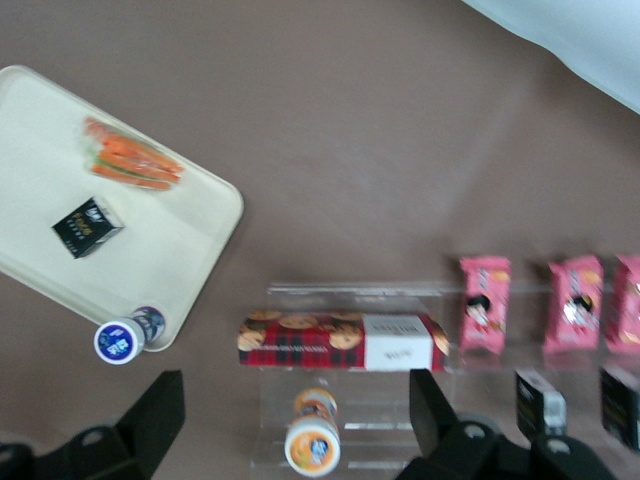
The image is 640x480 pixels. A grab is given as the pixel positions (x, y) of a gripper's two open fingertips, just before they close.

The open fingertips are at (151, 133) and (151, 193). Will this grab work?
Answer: No

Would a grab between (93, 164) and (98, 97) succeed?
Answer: No

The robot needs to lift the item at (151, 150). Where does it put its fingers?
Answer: [[114, 129], [135, 193]]

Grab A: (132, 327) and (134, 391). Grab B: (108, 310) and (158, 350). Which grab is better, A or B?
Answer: B

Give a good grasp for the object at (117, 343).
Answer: [[113, 310], [144, 359]]

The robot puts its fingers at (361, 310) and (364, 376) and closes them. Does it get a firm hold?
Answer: Yes

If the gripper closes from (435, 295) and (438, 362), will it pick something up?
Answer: No

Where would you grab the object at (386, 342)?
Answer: [[341, 309], [351, 375]]

